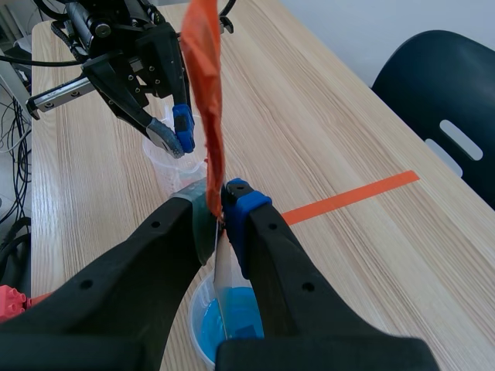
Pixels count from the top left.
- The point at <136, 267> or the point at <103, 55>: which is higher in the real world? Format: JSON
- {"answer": "point at <136, 267>"}
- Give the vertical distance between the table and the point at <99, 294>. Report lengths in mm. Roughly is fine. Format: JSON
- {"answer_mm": 292}
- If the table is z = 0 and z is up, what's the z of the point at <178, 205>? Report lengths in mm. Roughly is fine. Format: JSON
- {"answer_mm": 270}
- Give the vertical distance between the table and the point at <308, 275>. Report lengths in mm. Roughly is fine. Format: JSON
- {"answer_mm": 288}
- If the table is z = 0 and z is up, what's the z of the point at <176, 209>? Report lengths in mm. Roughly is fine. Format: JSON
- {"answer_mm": 272}
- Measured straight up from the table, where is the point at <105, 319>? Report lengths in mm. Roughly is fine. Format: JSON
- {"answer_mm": 289}
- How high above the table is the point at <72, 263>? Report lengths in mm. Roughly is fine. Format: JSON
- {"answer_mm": 0}
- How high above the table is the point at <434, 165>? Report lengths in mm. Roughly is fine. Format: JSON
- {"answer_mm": 0}
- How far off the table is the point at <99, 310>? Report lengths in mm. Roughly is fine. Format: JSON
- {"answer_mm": 293}
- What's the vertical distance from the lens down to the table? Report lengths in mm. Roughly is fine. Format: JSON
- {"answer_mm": 356}
